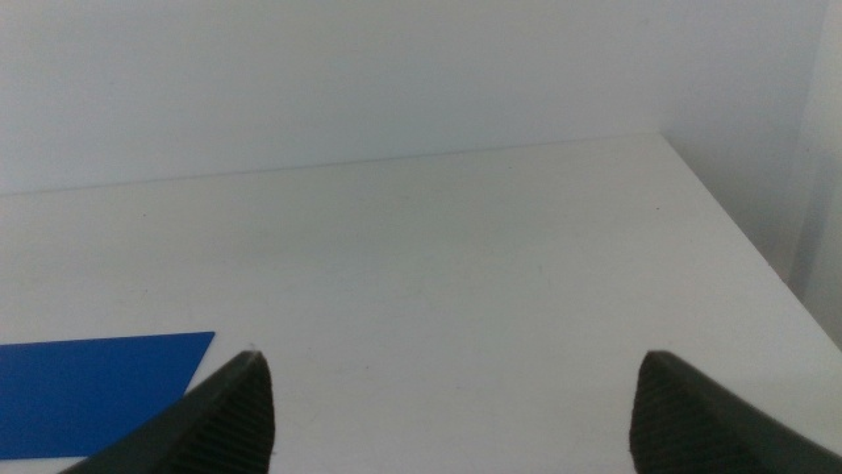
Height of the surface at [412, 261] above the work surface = 0.0 inches
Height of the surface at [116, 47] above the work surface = 5.7 inches
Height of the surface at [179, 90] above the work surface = 3.8 inches
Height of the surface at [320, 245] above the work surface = 0.0 inches
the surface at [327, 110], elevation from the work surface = 2.4 inches
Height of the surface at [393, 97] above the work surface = 2.7 inches
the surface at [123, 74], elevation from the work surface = 4.7 inches
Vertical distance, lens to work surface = 9.9 inches
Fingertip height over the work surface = 6.4 inches
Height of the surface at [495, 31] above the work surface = 4.9 inches
